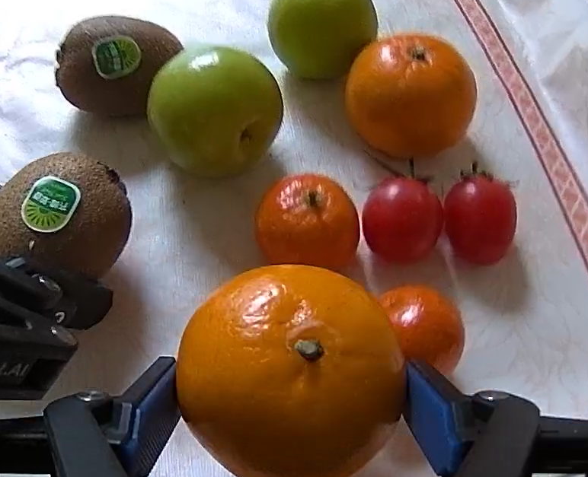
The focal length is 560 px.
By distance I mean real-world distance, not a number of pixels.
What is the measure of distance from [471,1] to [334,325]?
0.291 meters

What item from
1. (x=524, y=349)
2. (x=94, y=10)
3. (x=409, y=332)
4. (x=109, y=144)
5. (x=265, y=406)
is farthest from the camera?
(x=94, y=10)

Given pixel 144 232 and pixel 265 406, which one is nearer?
pixel 265 406

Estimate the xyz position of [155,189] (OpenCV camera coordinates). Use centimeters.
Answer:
(-6.0, -2.1, 24.1)

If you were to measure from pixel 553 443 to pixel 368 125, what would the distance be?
17.7 centimetres

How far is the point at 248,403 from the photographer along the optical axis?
116 millimetres

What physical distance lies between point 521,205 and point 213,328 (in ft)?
0.572

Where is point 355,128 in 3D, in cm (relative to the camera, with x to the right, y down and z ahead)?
(2.8, -4.9, 25.1)

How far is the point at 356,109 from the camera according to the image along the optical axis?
242 millimetres

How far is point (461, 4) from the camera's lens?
331mm

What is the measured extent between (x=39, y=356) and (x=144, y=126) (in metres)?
0.161

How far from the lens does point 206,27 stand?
304 mm

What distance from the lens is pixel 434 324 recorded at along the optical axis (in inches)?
6.98

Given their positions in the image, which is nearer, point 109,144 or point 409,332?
point 409,332

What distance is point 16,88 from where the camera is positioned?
0.273m

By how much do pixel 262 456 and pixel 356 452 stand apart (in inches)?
0.83

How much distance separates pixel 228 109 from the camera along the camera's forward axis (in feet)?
0.699

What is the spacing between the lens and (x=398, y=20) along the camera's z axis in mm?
317

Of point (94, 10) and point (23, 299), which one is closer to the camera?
point (23, 299)

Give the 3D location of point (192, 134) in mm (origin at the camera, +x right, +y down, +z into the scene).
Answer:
(-39, -40, 215)

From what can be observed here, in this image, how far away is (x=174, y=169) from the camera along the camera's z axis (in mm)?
247

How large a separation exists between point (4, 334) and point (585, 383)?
20.1 centimetres

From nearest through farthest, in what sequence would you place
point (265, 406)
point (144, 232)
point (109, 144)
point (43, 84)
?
point (265, 406) → point (144, 232) → point (109, 144) → point (43, 84)
